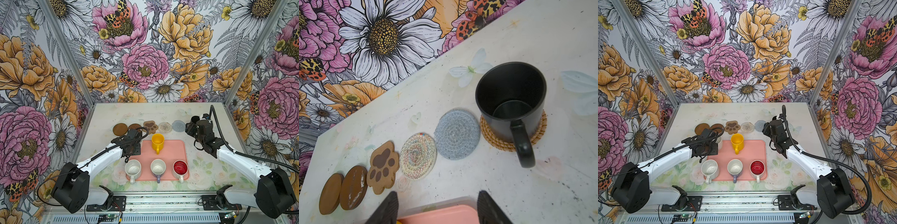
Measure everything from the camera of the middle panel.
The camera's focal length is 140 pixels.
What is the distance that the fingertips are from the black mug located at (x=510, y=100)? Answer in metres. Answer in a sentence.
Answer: The separation between the fingertips and the black mug located at (x=510, y=100) measures 0.224m.
